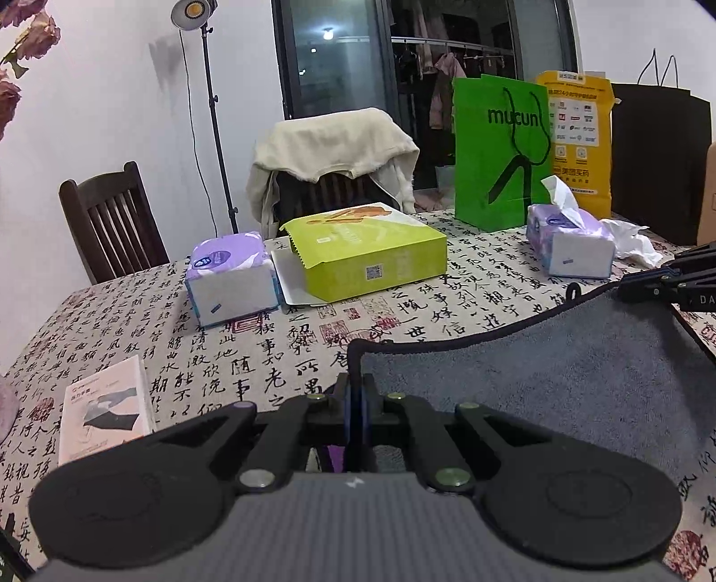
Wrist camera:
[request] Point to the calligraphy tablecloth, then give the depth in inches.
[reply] (224,354), 12.5 in
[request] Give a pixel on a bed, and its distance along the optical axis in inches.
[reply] Not visible
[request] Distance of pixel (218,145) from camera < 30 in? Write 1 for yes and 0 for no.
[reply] 0
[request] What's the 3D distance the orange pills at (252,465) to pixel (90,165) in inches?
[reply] Not in frame
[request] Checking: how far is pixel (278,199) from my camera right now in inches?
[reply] Around 49.8 in
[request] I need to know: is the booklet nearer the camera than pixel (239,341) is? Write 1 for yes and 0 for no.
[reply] 1
